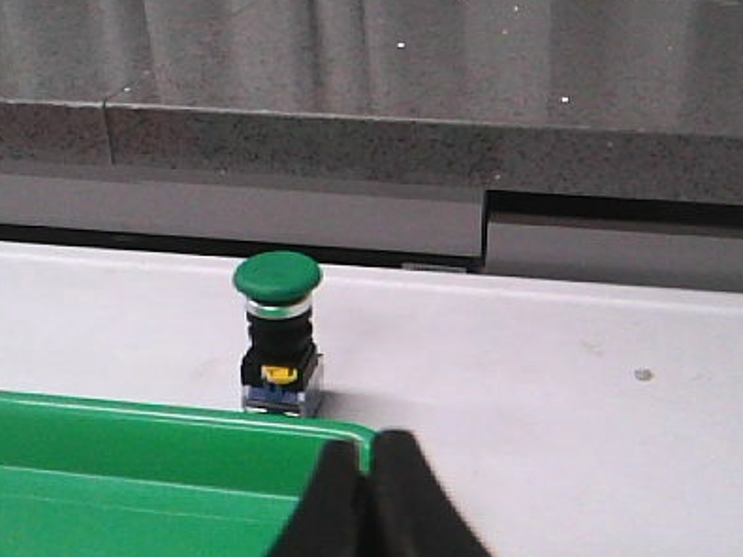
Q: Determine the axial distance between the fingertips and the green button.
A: 0.267 m
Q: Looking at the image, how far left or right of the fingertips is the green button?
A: 0.041 m left
